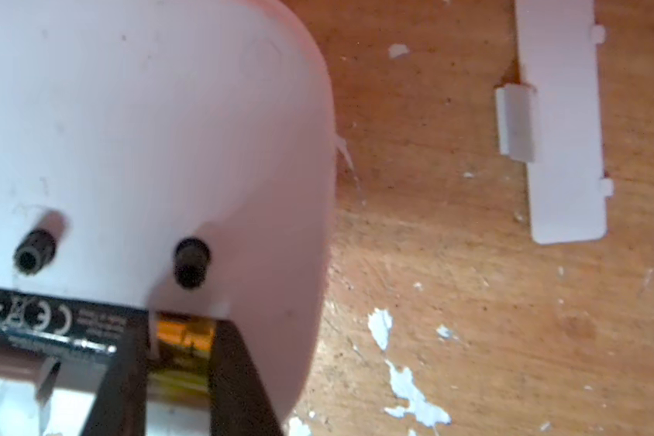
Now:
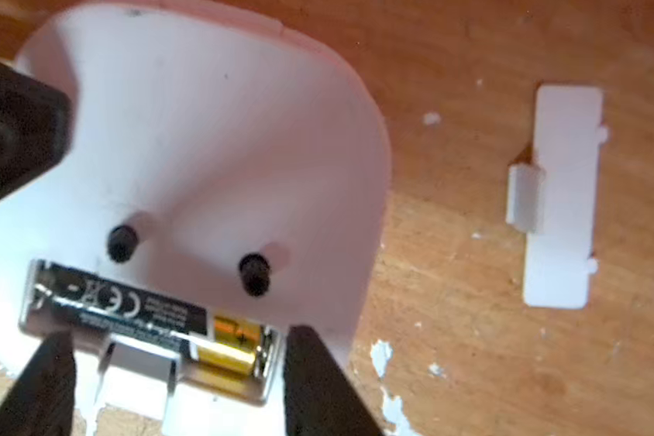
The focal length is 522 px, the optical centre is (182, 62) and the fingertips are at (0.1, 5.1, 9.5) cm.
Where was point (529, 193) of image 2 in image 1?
[522, 116]
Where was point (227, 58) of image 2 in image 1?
[121, 16]
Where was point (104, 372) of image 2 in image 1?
[48, 398]
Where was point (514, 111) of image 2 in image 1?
[492, 26]
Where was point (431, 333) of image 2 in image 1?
[434, 292]
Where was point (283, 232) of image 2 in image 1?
[218, 209]
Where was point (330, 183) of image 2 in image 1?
[264, 144]
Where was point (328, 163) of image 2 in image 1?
[259, 120]
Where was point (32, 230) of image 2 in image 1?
out of view
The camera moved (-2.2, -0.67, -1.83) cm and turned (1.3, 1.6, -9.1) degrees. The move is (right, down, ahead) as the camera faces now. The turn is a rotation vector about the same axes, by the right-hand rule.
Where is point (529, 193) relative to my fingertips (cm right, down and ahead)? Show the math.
Match in image 1: (522, 116)
Lens distortion: small
With the camera's turn undone = (522, 116) rotated by (-1.3, -1.6, 9.1) degrees = (489, 178)
Disparity in x = 489 - 529 = -40 px
Pixels from centre = 489 - 182 = 307 px
Depth = (focal length * move right - pixels from centre * move ahead) / disparity = (522 * (-2.2) - 307 * (-1.83)) / (-40) = (-1148.4 - (-561.81)) / (-40) = -586.59 / (-40) = 14.7 cm
Right of the camera: about 9.8 cm
Down from the camera: about 3.5 cm
Offset = (right, down, depth) - fingertips = (9.8, 3.5, 14.7) - (0.1, 5.1, 9.5) = (9.7, -1.6, 5.2) cm
Between the fingers? no
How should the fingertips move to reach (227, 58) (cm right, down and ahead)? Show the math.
Match in image 1: (121, 16)
Lens distortion: small
With the camera's turn undone = (121, 16) rotated by (-1.3, -1.6, 9.1) degrees = (113, 17)
Disparity in x = 113 - 227 = -114 px
Pixels from centre = 113 - 182 = -69 px
Depth = (focal length * move right - pixels from centre * move ahead) / disparity = (522 * (-2.2) - (-69) * (-1.83)) / (-114) = (-1148.4 - 126.27) / (-114) = -1274.67 / (-114) = 11.2 cm
Right of the camera = (x - centre x) * depth / focal length = (227 - 182) * 11.2 / 522 = 1.0 cm
Down from the camera = (y - centre y) * depth / focal length = (58 - 62) * 11.2 / 522 = -0.1 cm
Offset = (right, down, depth) - fingertips = (1.0, -0.1, 11.2) - (0.1, 5.1, 9.5) = (0.9, -5.2, 1.7) cm
Between the fingers? no
